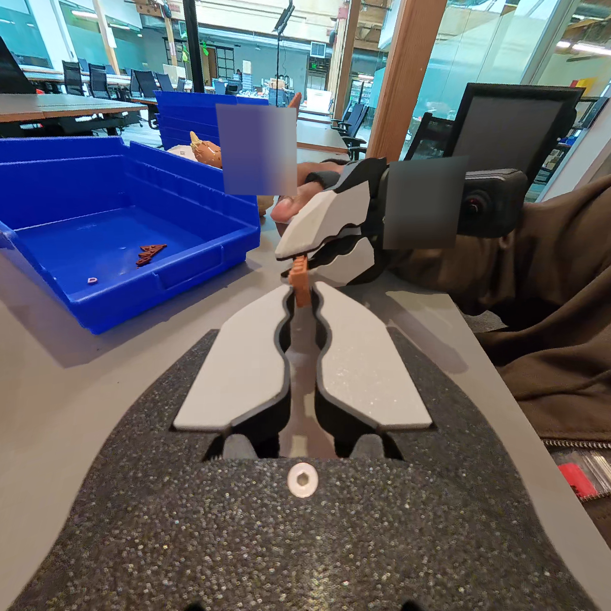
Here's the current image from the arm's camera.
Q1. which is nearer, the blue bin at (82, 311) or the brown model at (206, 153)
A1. blue bin

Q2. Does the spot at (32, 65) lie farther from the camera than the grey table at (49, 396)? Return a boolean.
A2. true

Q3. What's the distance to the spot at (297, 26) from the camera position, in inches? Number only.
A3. 190.0

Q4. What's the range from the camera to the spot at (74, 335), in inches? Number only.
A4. 8.9

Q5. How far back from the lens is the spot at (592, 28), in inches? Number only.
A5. 129.0

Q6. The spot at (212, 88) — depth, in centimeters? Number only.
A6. 471.8

